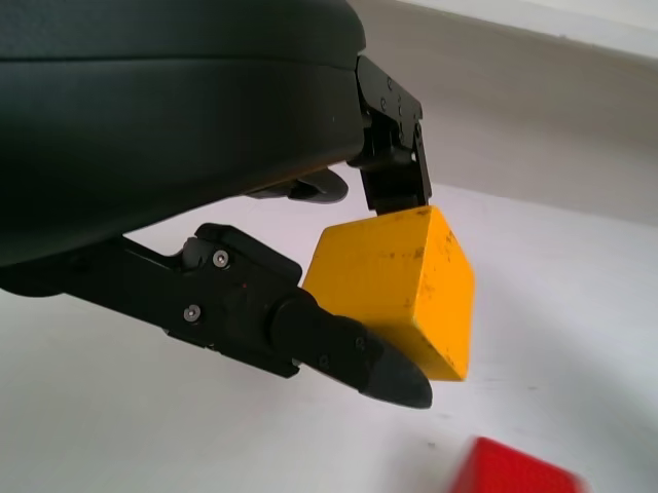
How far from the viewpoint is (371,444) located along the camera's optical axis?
227 millimetres

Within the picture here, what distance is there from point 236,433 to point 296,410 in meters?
0.036

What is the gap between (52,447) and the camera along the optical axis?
0.608 ft

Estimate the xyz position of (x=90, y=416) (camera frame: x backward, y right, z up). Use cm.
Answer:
(-20.1, -11.9, -8.7)

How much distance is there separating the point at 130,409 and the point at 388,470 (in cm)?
14.1

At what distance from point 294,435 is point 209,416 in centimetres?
4.7

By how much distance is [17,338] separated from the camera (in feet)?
0.726

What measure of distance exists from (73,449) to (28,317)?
0.087m

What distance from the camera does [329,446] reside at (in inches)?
8.60

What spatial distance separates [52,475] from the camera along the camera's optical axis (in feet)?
0.578

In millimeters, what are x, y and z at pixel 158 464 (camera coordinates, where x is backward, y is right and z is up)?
(-190, -80, -105)

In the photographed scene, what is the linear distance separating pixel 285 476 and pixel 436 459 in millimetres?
90

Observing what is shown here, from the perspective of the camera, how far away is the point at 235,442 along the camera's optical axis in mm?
206

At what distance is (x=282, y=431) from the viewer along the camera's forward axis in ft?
0.712

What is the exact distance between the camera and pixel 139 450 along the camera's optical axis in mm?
193

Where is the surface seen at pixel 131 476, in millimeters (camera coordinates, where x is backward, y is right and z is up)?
(-183, -90, -107)

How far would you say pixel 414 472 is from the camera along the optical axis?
220mm

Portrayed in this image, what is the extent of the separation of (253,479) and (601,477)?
0.224 metres
